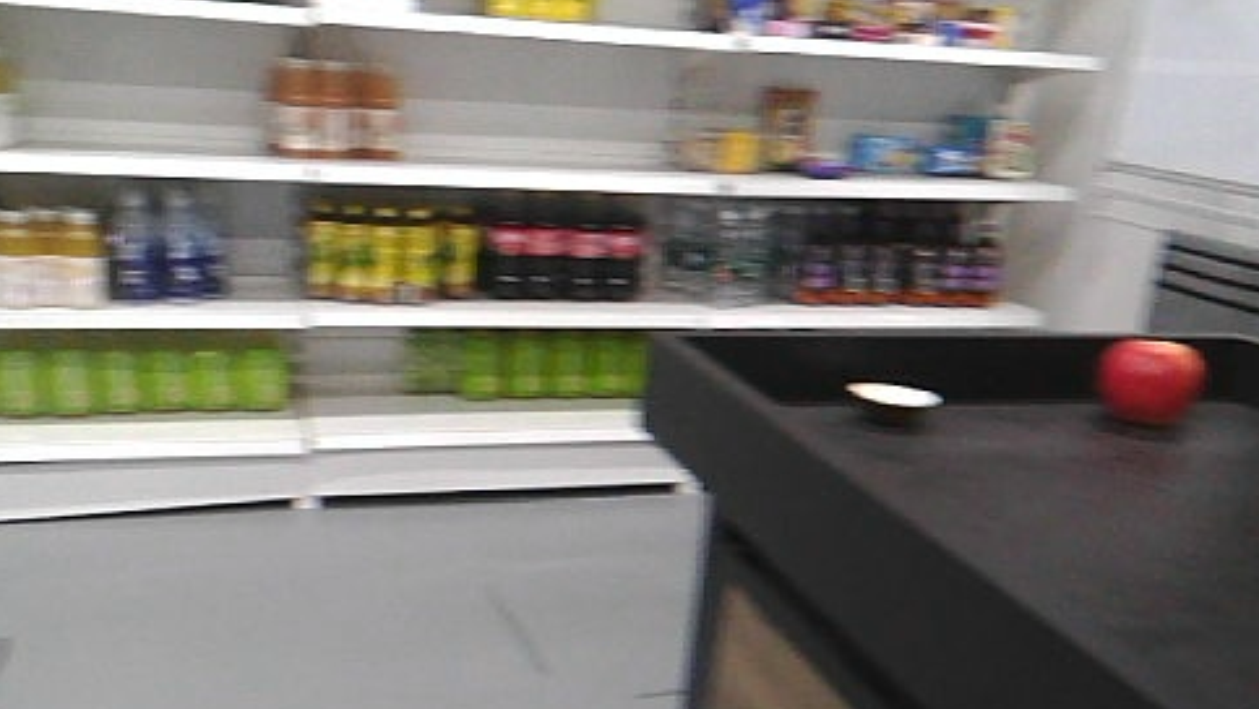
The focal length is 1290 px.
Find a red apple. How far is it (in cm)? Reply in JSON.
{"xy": [1148, 381], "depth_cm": 129.6}
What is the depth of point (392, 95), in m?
2.866
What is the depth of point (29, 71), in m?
2.777
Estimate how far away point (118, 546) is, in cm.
261.4
